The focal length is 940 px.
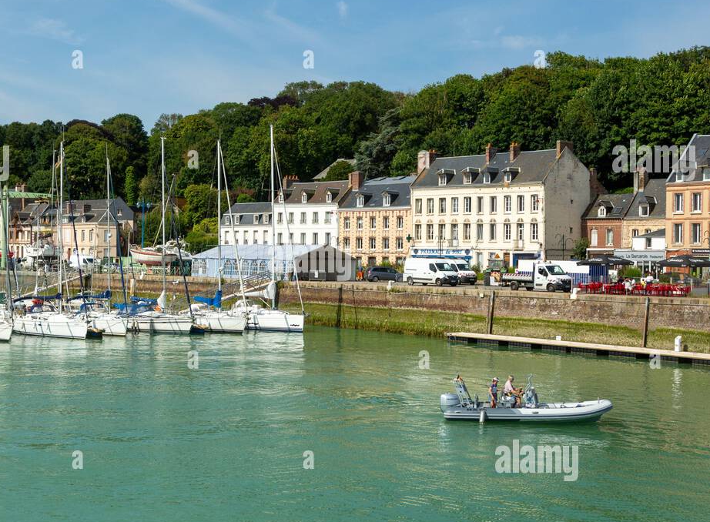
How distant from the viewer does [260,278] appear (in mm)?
68683

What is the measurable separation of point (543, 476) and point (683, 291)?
26.5 m

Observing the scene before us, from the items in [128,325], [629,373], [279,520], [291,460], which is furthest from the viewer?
[128,325]

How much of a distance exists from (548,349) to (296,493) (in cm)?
2840

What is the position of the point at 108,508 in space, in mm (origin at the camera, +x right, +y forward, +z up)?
(-5514, 20624, -5550)

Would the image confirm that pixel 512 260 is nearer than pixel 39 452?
No

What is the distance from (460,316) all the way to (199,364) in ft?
58.9

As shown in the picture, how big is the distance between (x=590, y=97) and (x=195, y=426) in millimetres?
59163

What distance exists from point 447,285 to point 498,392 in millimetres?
28397

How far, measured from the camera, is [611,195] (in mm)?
71499

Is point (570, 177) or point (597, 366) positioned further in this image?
point (570, 177)

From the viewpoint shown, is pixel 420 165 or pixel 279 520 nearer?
pixel 279 520

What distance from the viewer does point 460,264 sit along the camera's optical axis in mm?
61534

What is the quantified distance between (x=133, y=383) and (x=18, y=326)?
19.4 metres

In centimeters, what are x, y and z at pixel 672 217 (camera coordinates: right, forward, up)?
(2039, 6155, 277)

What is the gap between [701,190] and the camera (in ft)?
197

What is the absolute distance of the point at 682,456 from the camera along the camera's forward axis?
25953 millimetres

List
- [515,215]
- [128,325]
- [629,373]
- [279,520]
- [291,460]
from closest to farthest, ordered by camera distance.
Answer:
[279,520] < [291,460] < [629,373] < [128,325] < [515,215]

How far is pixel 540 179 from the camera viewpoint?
69577 mm

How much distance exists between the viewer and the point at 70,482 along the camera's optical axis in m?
22.5

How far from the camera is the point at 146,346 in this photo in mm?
49292

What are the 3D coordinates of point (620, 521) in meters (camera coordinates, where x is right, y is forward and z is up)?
(5.79, 20.59, -5.69)

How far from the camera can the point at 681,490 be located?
74.9 feet
